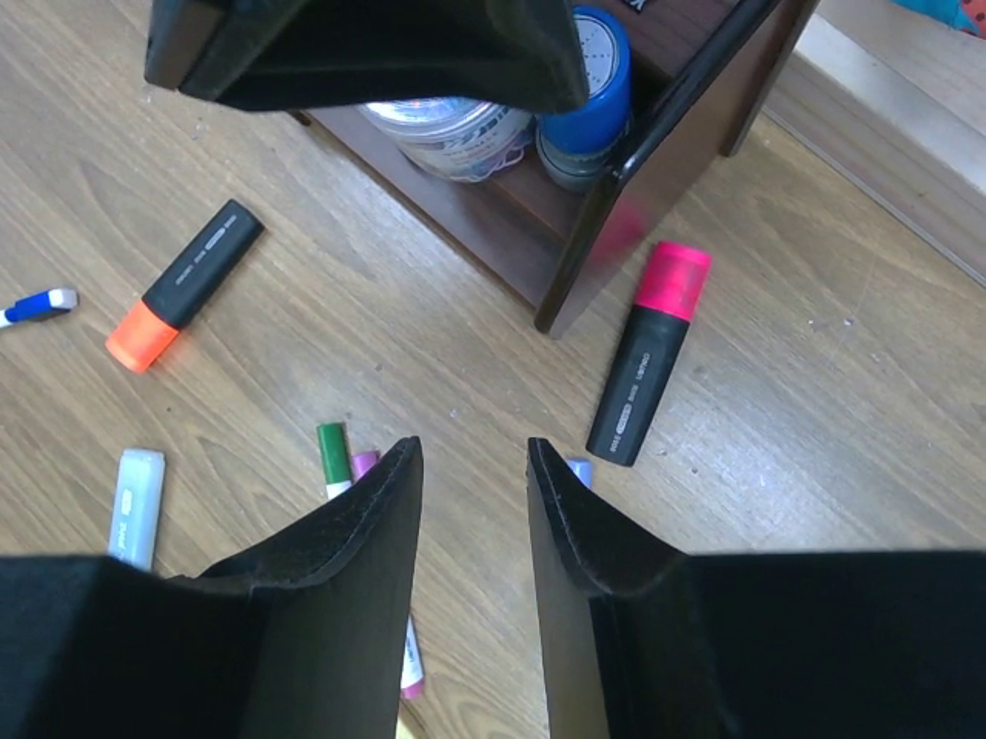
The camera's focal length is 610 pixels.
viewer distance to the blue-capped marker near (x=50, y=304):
33.3 cm.
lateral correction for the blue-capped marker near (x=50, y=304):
24.2 cm to the left.
